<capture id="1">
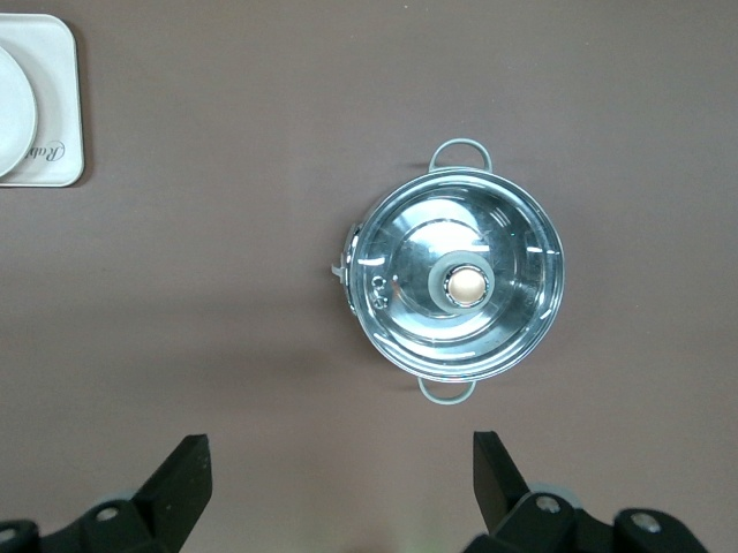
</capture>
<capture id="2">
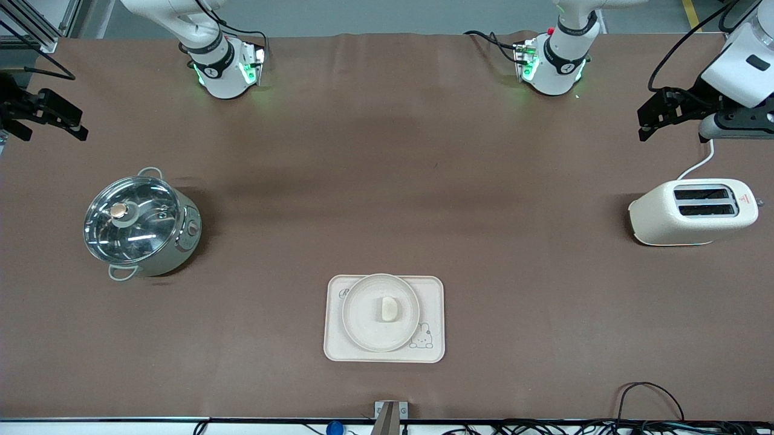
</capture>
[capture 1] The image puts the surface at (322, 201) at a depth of 618 millimeters.
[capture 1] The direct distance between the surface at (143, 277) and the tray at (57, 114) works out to 245 millimeters.
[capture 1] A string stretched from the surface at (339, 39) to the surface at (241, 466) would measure 624 millimeters.
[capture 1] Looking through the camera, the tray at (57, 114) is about 598 millimeters away.
